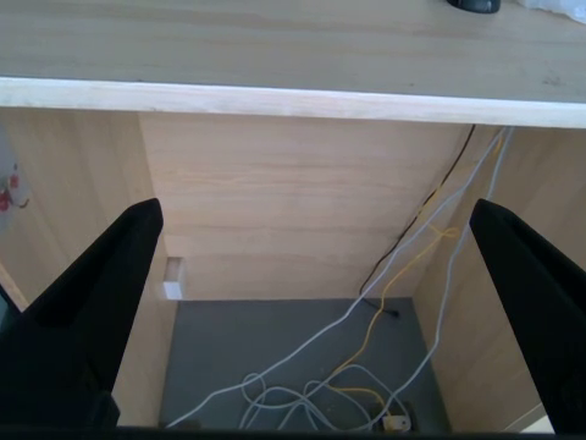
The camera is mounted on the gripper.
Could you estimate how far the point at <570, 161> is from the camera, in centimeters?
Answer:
~67 centimeters
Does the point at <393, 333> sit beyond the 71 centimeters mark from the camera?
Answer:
yes
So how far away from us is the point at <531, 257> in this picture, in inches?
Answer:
~4 inches
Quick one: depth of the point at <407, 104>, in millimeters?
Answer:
~258 millimeters
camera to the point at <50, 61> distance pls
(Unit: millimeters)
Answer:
~247 millimeters
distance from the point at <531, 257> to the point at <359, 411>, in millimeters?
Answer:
~1054 millimeters
